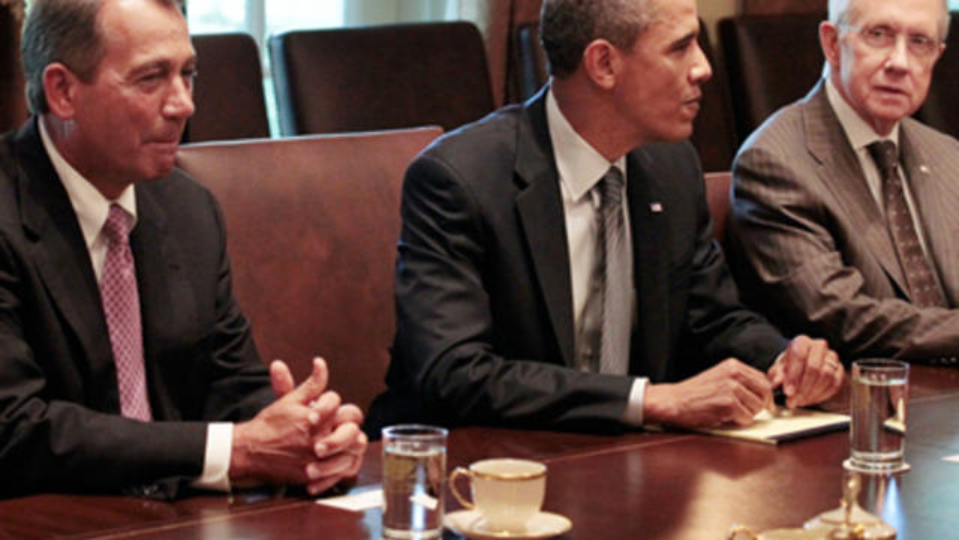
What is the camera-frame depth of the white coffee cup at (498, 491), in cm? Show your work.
Opposite edges: (449, 485), (545, 485)
Physical size across the view ≈ 10.5 cm
Apparent size = 545 - 449 = 96 px
Focal length ≈ 2460 px
Distance = focal length · physical size / apparent size = 2460 · 10.5 / 96 = 269.1 cm
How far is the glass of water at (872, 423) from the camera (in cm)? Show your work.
Opposite edges: (876, 359), (876, 474)
Physical size across the view ≈ 14.5 cm
Apparent size = 474 - 359 = 115 px
Distance = focal length · physical size / apparent size = 2460 · 14.5 / 115 = 310.2 cm
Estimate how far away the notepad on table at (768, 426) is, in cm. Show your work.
Opposite edges: (703, 433), (849, 418)
Physical size across the view ≈ 19.8 cm
Apparent size = √((849 - 703)² + (433 - 418)²) = 147 px
Distance = focal length · physical size / apparent size = 2460 · 19.8 / 147 = 331.3 cm
